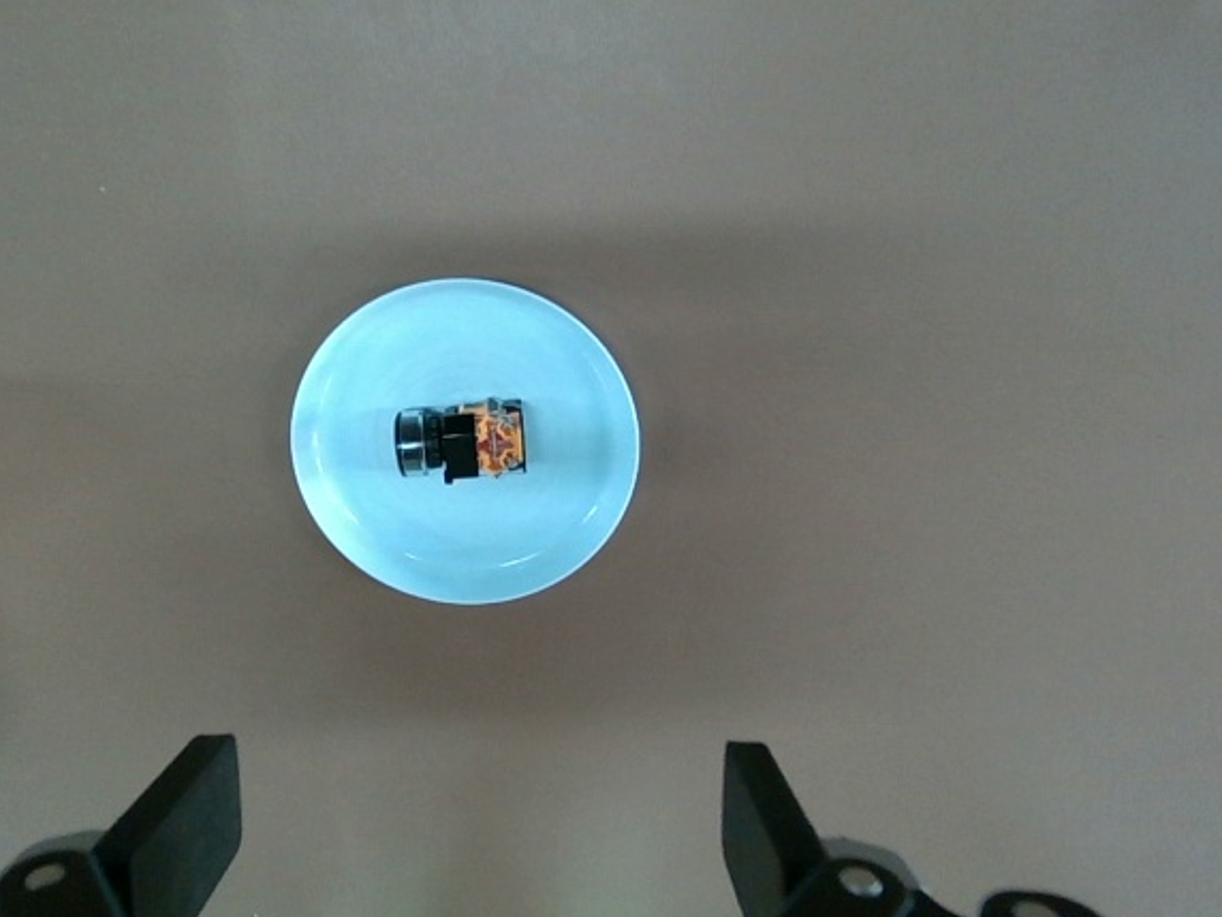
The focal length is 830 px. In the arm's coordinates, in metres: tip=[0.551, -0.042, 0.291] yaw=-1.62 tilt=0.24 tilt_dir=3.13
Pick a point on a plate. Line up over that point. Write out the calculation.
Plate: pixel (543, 541)
Going straight down, the gripper lands at: (511, 380)
Offset right in the image ≈ 0.017 m
Offset up in the image ≈ -0.095 m
Image right, in the arm's axes = (cos(yaw), sin(yaw)) = (cos(-1.62), sin(-1.62)) = (-0.049, -0.999)
Image up, in the arm's axes = (-sin(yaw), cos(yaw)) = (0.999, -0.049)
Move = offset right × image right + offset up × image up = 0.017 × (-0.049, -0.999) + (-0.095) × (0.999, -0.049) = (-0.096, -0.012) m
New position = tip + move = (0.551, -0.042) + (-0.096, -0.012) = (0.455, -0.054) m
Length of the move = √((-0.096)² + (-0.012)²) = 0.097 m
Already lined up (within 0.02 m)? 0.097 ≥ 0.02, so no
